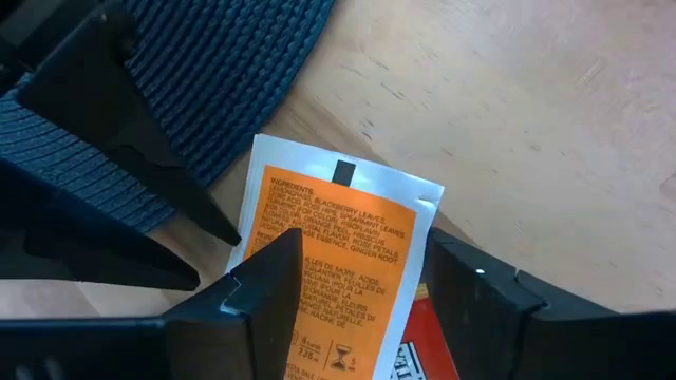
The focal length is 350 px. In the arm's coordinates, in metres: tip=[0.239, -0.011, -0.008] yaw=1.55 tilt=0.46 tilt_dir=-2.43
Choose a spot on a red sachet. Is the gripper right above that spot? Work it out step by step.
Red sachet: at (423, 343)
Where the gripper would land: (373, 244)
Error right in the picture ≈ 0.017 m
Error up in the picture ≈ -0.031 m
Picture right, in the arm's axes = (cos(yaw), sin(yaw)) = (cos(1.55), sin(1.55)) = (0.021, 1.000)
Picture up, in the arm's axes = (-sin(yaw), cos(yaw)) = (-1.000, 0.021)
Move = error right * picture right + error up * picture up = 0.017 * (0.021, 1.000) + (-0.031) * (-1.000, 0.021) = (0.031, 0.016) m
New position = tip + move = (0.239, -0.011) + (0.031, 0.016) = (0.270, 0.005) m
Length of the move = sqrt(0.031^2 + 0.016^2) = 0.035 m
Lined up (within 0.02 m)? 0.035 >= 0.02, so no
